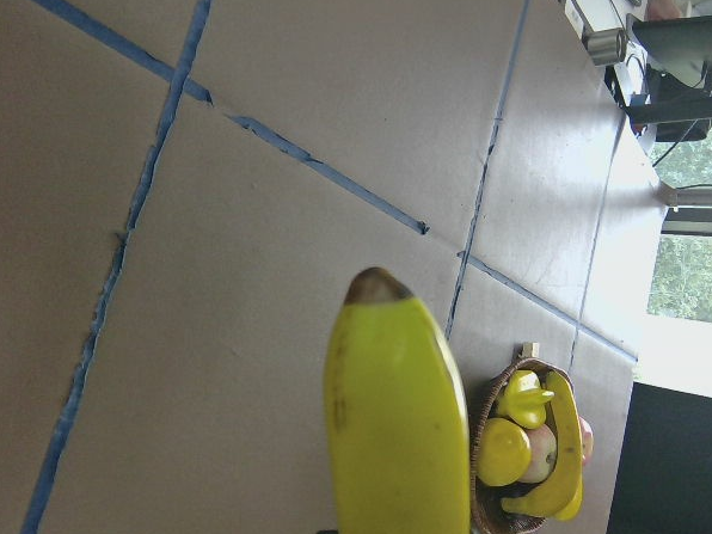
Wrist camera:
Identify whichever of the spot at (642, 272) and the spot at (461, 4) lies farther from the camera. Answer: The spot at (642, 272)
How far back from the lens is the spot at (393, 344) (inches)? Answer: Around 4.9 inches
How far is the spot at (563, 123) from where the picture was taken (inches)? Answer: Around 32.5 inches
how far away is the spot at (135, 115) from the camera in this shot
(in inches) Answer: Around 13.6 inches
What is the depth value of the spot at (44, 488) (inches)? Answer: Around 12.8 inches
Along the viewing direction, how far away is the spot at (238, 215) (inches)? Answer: Around 16.1 inches
